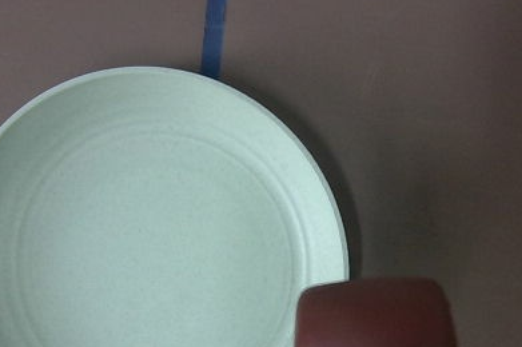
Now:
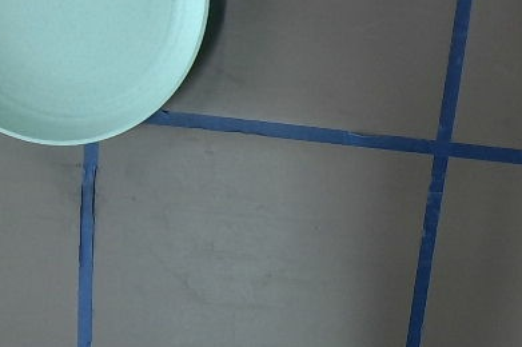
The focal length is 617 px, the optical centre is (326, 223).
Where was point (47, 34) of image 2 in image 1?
[132, 319]
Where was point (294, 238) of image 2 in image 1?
out of view
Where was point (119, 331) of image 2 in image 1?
out of view
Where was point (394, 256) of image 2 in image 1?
out of view
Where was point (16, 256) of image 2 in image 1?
out of view
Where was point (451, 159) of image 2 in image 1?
out of view
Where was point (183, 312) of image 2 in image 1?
out of view
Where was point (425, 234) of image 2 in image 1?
out of view
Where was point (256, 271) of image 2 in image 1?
out of view
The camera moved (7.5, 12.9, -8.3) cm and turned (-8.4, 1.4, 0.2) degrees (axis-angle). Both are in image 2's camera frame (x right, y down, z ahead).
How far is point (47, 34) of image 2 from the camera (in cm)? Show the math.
Match in image 1: (132, 319)
Lens distortion: small
With the camera's turn undone = (132, 319) rotated by (8.4, -1.4, -0.2) degrees = (118, 229)
Shift in y = 229 - 34 = 195 px
Pixels from centre = 229 - 223 = 6 px
Depth = (focal length * move down - pixels from centre * move ahead) / shift = (617 * 12.9 - 6 * (-8.3)) / 195 = (7959.3 - (-49.8)) / 195 = 8009.1 / 195 = 41.1 cm
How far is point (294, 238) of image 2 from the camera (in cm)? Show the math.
Match in image 1: out of view, so can't triangulate
Depth ~ 43.8 cm
